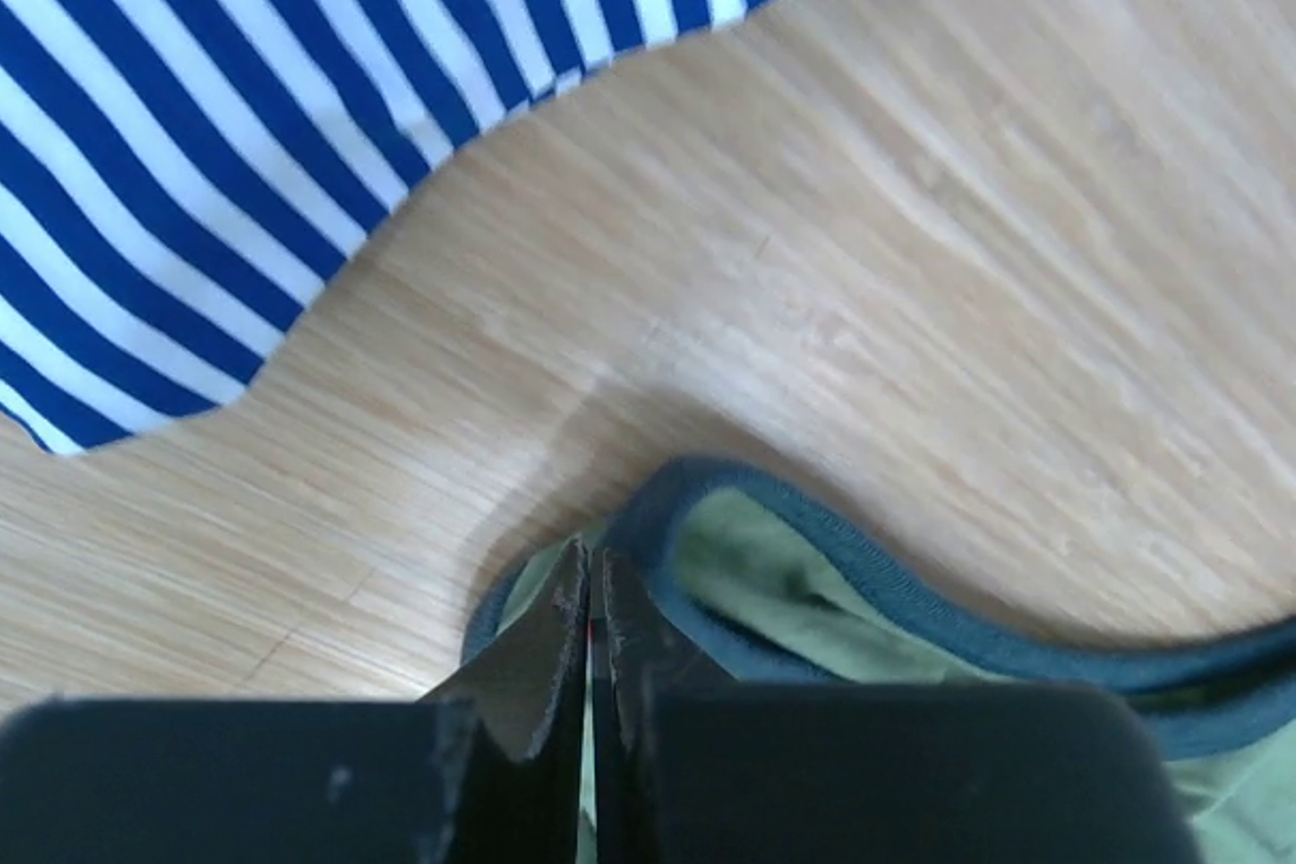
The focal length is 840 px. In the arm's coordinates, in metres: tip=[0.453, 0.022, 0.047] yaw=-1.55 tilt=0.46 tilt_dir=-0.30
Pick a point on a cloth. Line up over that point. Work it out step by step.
Cloth: at (762, 572)
Where the gripper would land: (573, 483)
Offset right in the image ≈ 0.041 m
Offset up in the image ≈ -0.025 m
Image right, in the arm's axes = (cos(yaw), sin(yaw)) = (cos(-1.55), sin(-1.55)) = (0.021, -1.000)
Image up, in the arm's axes = (-sin(yaw), cos(yaw)) = (1.000, 0.021)
Move = offset right × image right + offset up × image up = 0.041 × (0.021, -1.000) + (-0.025) × (1.000, 0.021) = (-0.024, -0.042) m
Target = tip + move = (0.453, 0.022) + (-0.024, -0.042) = (0.429, -0.020) m
Length of the move = √((-0.024)² + (-0.042)²) = 0.048 m
Already lined up (within 0.02 m)? 0.048 ≥ 0.02, so no
